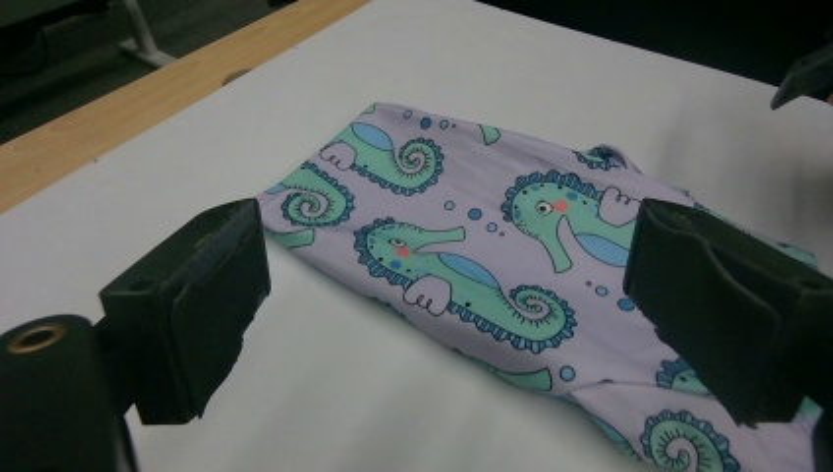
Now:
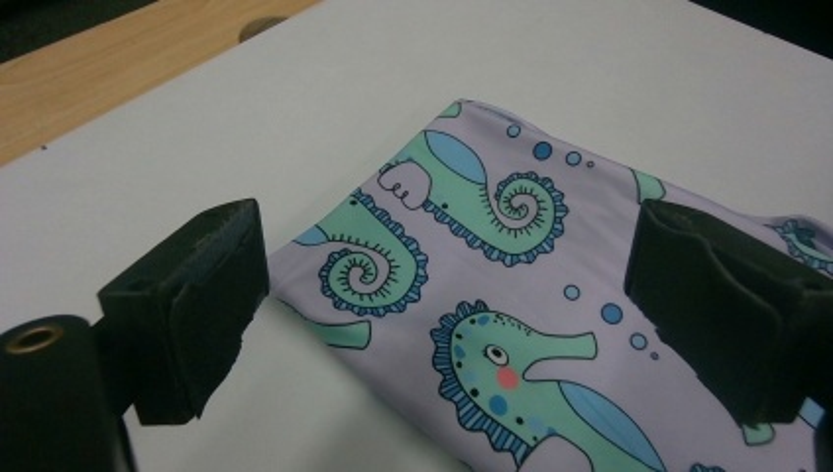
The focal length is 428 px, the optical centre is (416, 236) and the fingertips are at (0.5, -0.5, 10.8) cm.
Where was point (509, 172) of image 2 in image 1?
[407, 140]
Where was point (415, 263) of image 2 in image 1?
[346, 199]
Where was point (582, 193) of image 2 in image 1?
[452, 145]
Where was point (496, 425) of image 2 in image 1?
[392, 273]
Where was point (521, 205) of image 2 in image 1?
[415, 159]
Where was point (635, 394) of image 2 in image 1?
[486, 255]
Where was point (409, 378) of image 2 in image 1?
[338, 256]
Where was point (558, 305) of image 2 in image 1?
[440, 213]
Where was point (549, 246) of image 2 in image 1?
[434, 181]
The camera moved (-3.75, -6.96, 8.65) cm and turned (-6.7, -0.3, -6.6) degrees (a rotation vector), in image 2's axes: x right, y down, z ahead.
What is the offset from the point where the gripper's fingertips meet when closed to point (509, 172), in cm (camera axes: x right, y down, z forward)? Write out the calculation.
Match in image 1: (407, 140)
Lens distortion: small
Without the rotation = (407, 140) rotated by (6.7, 0.3, 6.6) degrees = (423, 86)
Parallax in x = 423 - 509 = -86 px
Pixels from centre = 423 - 416 = 7 px
Depth = (focal length * move right - pixels from centre * move ahead) / parallax = (428 * (-3.75) - 7 * 8.65) / (-86) = (-1605 - 60.55) / (-86) = -1665.55 / (-86) = 19.4 cm
Right of the camera = (x - centre x) * depth / focal length = (509 - 416) * 19.4 / 428 = 4.2 cm
Down from the camera = (y - centre y) * depth / focal length = (172 - 236) * 19.4 / 428 = -2.9 cm
Offset = (right, down, depth) - fingertips = (4.2, -2.9, 19.4) - (0.5, -0.5, 10.8) = (3.7, -2.4, 8.6) cm
If I closed now, would that point be between the fingertips? no
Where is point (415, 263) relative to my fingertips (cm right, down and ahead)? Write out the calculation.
Match in image 1: (346, 199)
Lens distortion: small
Without the rotation = (346, 199) rotated by (6.7, 0.3, 6.6) degrees = (355, 140)
Parallax in y = 140 - 263 = -123 px
Pixels from centre = 140 - 236 = -96 px
Depth = (focal length * move down - pixels from centre * move ahead) / parallax = (428 * (-6.96) - (-96) * 8.65) / (-123) = (-2978.88 - (-830.4)) / (-123) = -2148.48 / (-123) = 17.5 cm
Right of the camera = (x - centre x) * depth / focal length = (415 - 416) * 17.5 / 428 = 0.0 cm
Down from the camera = (y - centre y) * depth / focal length = (263 - 236) * 17.5 / 428 = 1.1 cm
Offset = (right, down, depth) - fingertips = (0.0, 1.1, 17.5) - (0.5, -0.5, 10.8) = (-0.5, 1.6, 6.7) cm
If I closed now, would that point be between the fingertips? no
